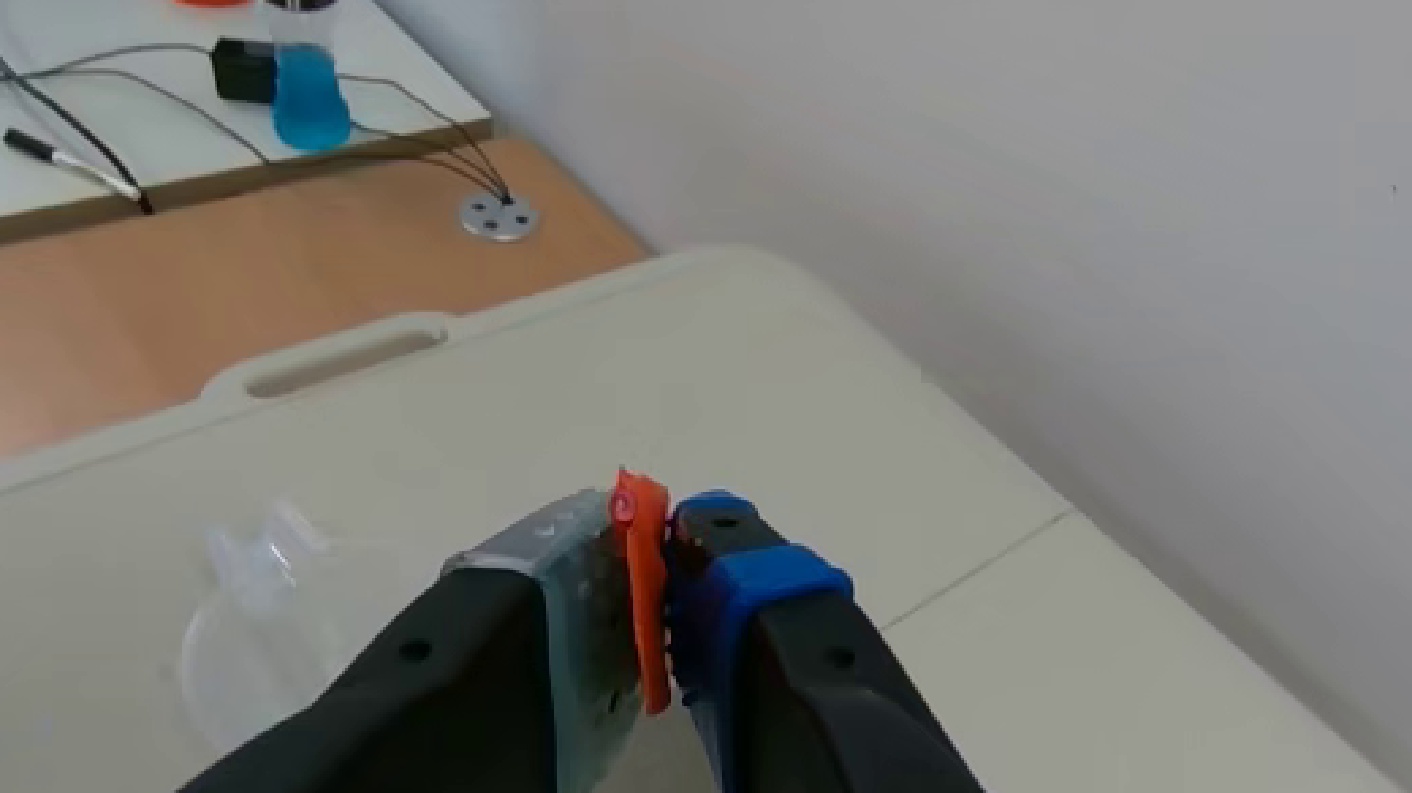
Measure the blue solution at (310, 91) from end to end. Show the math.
True size: about 9.1 cm
Opposite edges: (310, 47), (310, 150)
Apparent size = 150 - 47 = 103 px
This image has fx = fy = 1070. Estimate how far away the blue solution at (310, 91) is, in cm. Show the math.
Depth = focal length * true size / apparent size = 1070 * 9.1 / 103 = 94.5 cm
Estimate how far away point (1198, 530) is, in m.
0.682
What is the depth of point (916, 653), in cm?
48.2
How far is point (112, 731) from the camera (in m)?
0.383
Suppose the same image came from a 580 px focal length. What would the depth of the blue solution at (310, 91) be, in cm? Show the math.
Depth = focal length * true size / apparent size = 580 * 9.1 / 103 = 51.2 cm
